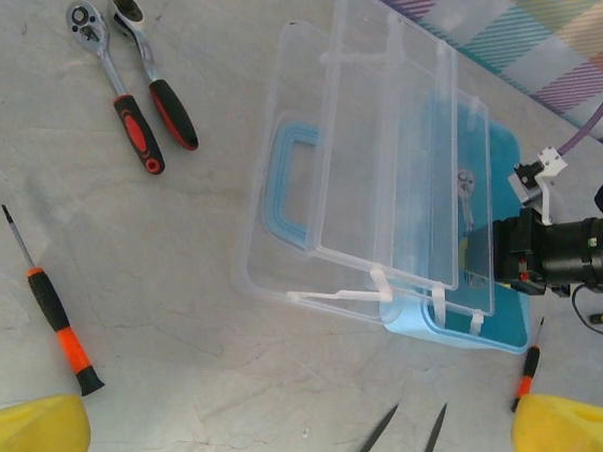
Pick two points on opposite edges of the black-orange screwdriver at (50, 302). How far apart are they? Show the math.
True span ≈ 14.5 cm
Opposite edges: (4, 205), (93, 391)
Span in the image = sqrt((93 - 4)^2 + (391 - 205)^2) = 206 px
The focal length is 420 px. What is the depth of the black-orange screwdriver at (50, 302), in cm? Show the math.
Distance from the camera = focal length * true span / span in the image = 420 * 14.5 / 206 = 29.6 cm
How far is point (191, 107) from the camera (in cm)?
38.7
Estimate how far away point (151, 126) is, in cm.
36.3
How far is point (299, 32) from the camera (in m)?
0.473
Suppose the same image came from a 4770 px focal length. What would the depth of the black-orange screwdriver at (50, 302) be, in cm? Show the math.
Distance from the camera = focal length * true span / span in the image = 4770 * 14.5 / 206 = 335.8 cm
